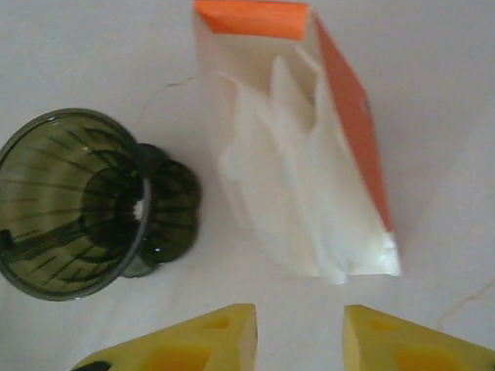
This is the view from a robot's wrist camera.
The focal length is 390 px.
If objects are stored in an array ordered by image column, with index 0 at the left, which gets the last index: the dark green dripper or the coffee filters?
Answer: the coffee filters
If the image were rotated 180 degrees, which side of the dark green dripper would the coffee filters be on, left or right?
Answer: left
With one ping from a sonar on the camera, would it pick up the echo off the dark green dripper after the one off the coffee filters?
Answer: yes
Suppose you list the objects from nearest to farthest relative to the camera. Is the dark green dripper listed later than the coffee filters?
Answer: yes
